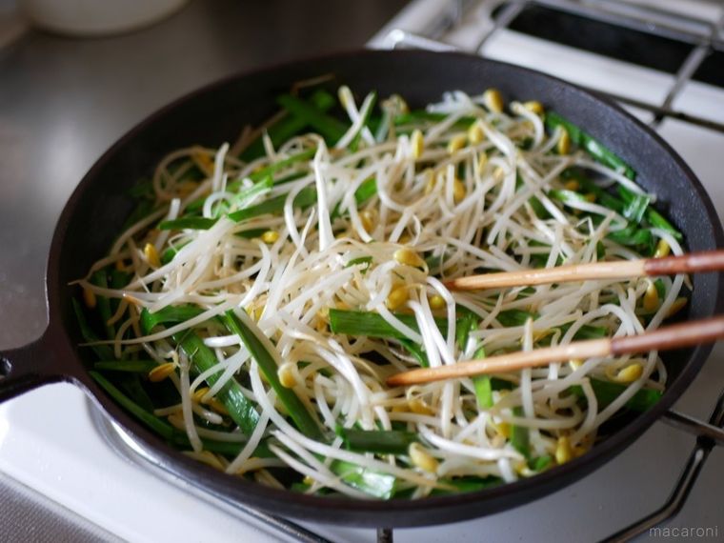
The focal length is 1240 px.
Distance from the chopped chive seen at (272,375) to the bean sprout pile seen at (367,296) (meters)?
0.053 meters
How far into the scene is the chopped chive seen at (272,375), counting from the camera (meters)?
0.460 meters
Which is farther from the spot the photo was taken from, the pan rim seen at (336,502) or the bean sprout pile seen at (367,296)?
The bean sprout pile
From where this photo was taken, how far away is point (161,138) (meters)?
0.559 meters
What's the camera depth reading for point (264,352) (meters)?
0.466 meters
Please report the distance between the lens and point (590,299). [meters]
0.492 meters
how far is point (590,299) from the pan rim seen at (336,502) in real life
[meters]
0.152 meters
